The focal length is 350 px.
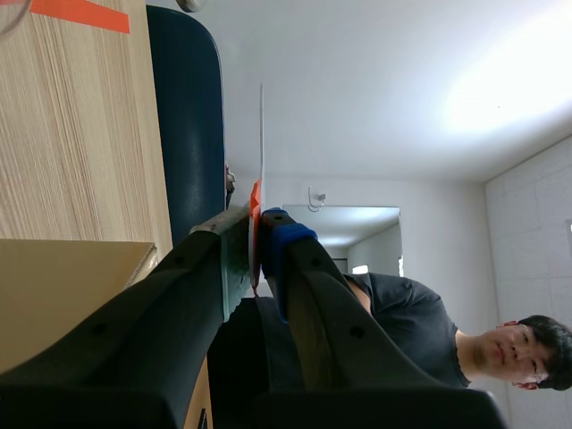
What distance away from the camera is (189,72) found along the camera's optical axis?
20.96 inches

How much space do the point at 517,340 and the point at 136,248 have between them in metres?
1.059

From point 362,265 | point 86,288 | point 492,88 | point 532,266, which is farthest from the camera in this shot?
point 362,265

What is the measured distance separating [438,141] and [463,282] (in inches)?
46.96

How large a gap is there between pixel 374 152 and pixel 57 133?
2.232 m

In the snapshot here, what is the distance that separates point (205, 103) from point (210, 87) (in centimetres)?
2.7

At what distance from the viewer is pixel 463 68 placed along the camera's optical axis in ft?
4.816

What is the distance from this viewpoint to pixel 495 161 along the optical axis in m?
2.418

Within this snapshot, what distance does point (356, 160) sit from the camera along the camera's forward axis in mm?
2485

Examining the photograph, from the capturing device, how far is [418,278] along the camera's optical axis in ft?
8.888

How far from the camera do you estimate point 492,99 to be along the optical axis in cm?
168.9

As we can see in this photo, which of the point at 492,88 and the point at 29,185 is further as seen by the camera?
the point at 492,88

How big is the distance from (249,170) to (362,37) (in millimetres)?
1584

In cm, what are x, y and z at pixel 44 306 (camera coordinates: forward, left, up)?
(15.1, 10.8, -4.1)

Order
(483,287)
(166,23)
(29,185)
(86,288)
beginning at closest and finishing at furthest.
(86,288) → (29,185) → (166,23) → (483,287)

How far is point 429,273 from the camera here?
271.2cm

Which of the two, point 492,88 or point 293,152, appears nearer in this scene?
point 492,88

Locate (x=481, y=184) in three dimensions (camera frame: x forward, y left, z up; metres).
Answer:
(2.822, -1.541, 0.226)

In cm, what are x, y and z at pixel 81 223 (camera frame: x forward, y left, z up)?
(31.0, 18.7, -1.0)

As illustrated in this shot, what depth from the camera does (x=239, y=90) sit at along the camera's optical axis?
1687 millimetres

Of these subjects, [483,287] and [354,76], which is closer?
[354,76]

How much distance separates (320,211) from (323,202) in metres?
0.088

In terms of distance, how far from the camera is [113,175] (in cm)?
36.7
